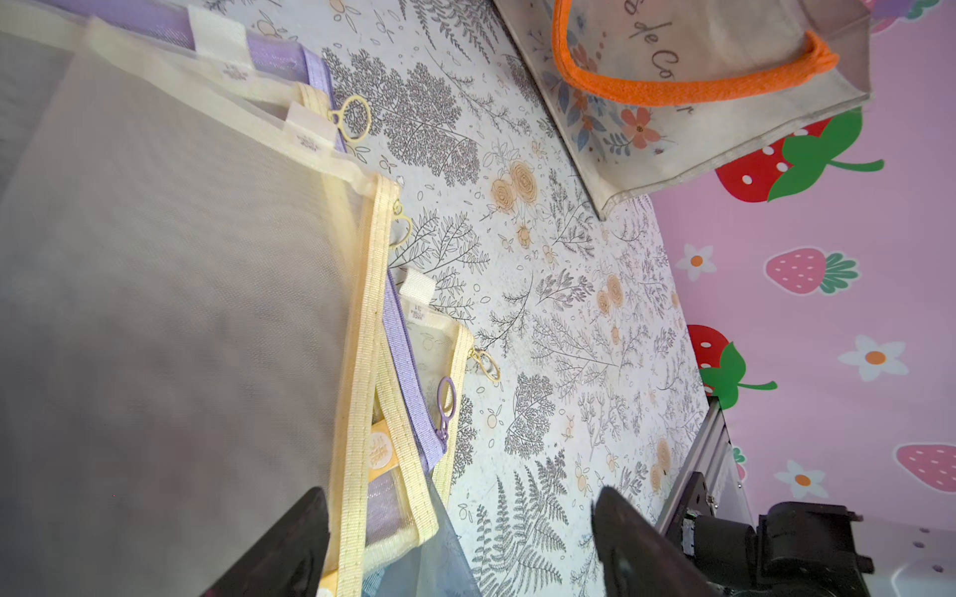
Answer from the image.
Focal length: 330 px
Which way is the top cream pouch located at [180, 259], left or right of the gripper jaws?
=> left
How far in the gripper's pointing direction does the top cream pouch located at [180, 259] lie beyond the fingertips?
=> 6.9 centimetres
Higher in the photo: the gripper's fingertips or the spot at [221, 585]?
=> the gripper's fingertips
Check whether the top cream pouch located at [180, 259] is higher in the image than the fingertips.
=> yes
